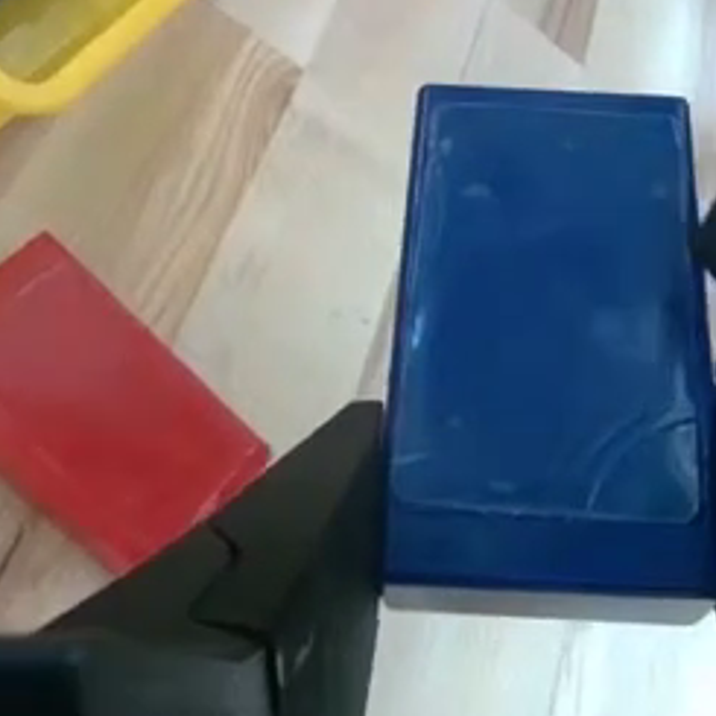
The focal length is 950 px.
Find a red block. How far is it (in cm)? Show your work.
Location: (48, 378)
Endpoints: (8, 480), (153, 335)
Span in pixels = √((153 − 8)² + (480 − 335)²) = 205 px
True span ≈ 3.6 cm
Distance = focal length × true span ÷ span in pixels = 950 × 3.6 ÷ 205 = 16.7 cm
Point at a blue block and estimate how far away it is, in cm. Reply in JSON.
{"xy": [547, 448], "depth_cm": 9.7}
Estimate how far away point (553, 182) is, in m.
0.112
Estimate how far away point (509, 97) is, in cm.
12.0
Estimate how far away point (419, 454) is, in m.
0.097
